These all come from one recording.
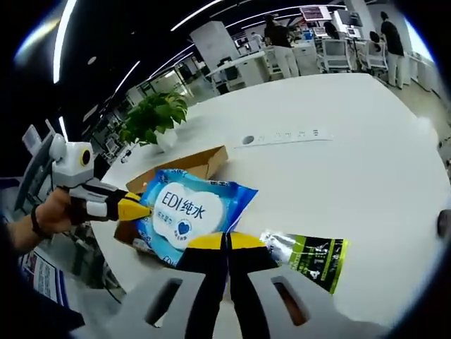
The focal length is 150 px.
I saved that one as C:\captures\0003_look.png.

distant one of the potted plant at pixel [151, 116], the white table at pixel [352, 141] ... The potted plant
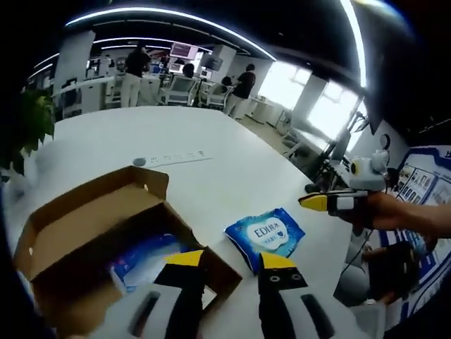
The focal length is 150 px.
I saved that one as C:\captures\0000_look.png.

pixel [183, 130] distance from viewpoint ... 59.0 cm
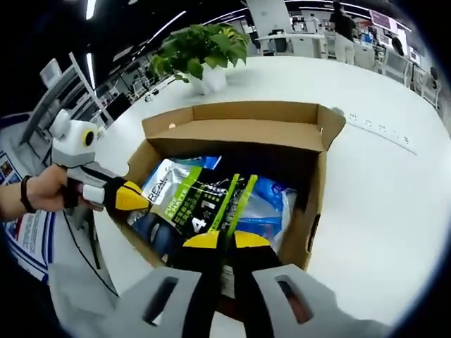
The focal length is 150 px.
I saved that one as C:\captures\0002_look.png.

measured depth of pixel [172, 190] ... 17.2 cm
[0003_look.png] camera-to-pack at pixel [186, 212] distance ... 15.4 cm
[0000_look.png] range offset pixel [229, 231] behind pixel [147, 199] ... 6.5 cm
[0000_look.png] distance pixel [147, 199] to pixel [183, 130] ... 46.5 cm
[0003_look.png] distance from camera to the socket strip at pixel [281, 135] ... 40.9 cm
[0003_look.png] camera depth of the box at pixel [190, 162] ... 46.6 cm
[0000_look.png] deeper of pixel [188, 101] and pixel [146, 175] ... Pixel [188, 101]
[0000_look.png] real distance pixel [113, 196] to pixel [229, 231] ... 24.1 cm
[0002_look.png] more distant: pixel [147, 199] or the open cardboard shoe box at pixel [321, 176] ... Pixel [147, 199]
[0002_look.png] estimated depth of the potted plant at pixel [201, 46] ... 35.2 cm
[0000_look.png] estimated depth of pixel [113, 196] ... 22.2 cm
